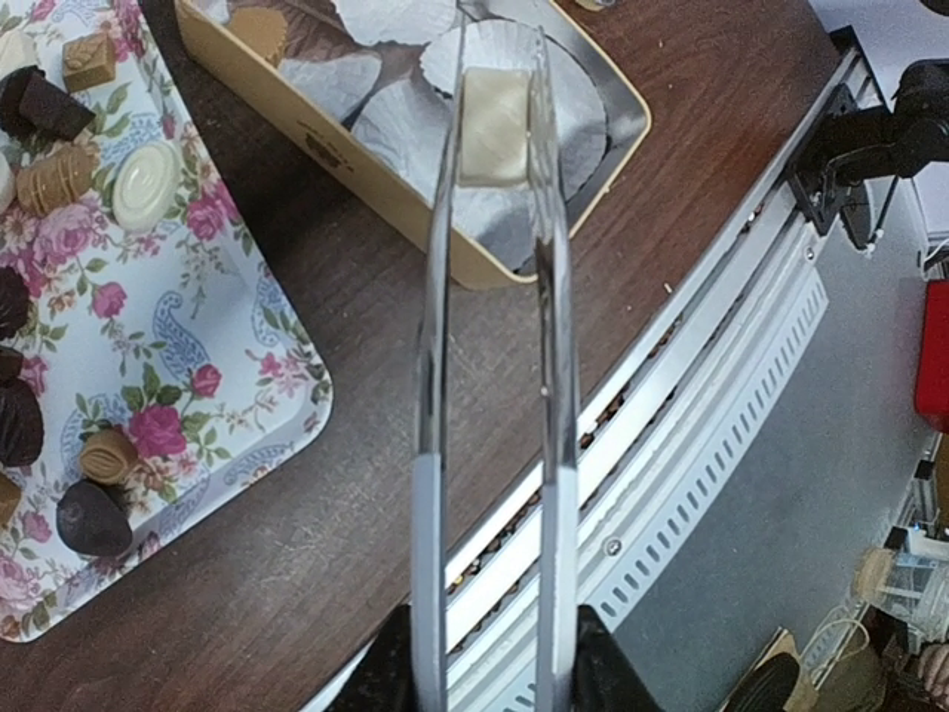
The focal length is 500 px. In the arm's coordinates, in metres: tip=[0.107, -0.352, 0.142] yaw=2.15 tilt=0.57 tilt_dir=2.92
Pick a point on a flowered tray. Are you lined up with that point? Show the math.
Flowered tray: pixel (163, 334)
Going straight down, the gripper lands at: (366, 478)
Error right in the image ~ -0.086 m
Error up in the image ~ 0.064 m
Image right, in the arm's axes = (cos(yaw), sin(yaw)) = (cos(2.15), sin(2.15)) = (-0.547, 0.837)
Image up, in the arm's axes = (-sin(yaw), cos(yaw)) = (-0.837, -0.547)
Move = error right * image right + error up * image up = -0.086 * (-0.547, 0.837) + 0.064 * (-0.837, -0.547) = (-0.007, -0.107) m
New position = tip + move = (0.107, -0.352) + (-0.007, -0.107) = (0.100, -0.459) m
Distance to move = sqrt((-0.007)**2 + (-0.107)**2) = 0.107 m
Lined up (within 0.02 m)? 0.107 >= 0.02, so no
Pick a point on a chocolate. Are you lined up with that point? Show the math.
Chocolate: pixel (94, 527)
Going straight down, the gripper lands at: (366, 478)
Error right in the image ~ -0.119 m
Error up in the image ~ -0.010 m
Image right, in the arm's axes = (cos(yaw), sin(yaw)) = (cos(2.15), sin(2.15)) = (-0.547, 0.837)
Image up, in the arm's axes = (-sin(yaw), cos(yaw)) = (-0.837, -0.547)
Move = error right * image right + error up * image up = -0.119 * (-0.547, 0.837) + (-0.010) * (-0.837, -0.547) = (0.073, -0.094) m
New position = tip + move = (0.107, -0.352) + (0.073, -0.094) = (0.180, -0.446) m
Distance to move = sqrt(0.073**2 + (-0.094)**2) = 0.119 m
Lined up (within 0.02 m)? 0.119 >= 0.02, so no
